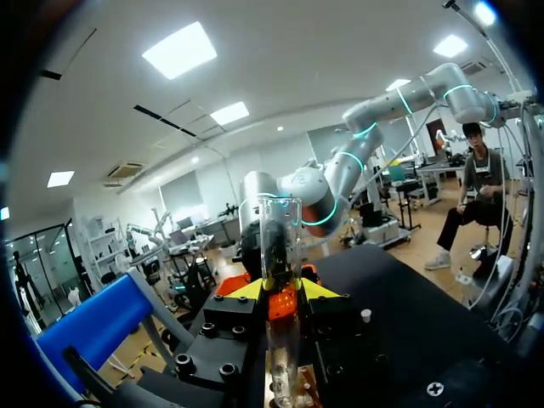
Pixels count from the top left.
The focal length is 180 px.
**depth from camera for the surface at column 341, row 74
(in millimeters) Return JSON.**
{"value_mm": 2213}

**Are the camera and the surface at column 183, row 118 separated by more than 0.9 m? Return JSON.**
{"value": true}

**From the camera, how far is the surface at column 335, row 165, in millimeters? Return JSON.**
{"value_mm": 490}

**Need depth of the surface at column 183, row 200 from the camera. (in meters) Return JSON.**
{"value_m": 5.392}

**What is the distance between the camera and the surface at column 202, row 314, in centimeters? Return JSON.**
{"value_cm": 50.2}

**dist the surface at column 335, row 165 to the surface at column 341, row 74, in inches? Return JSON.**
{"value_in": 113.6}

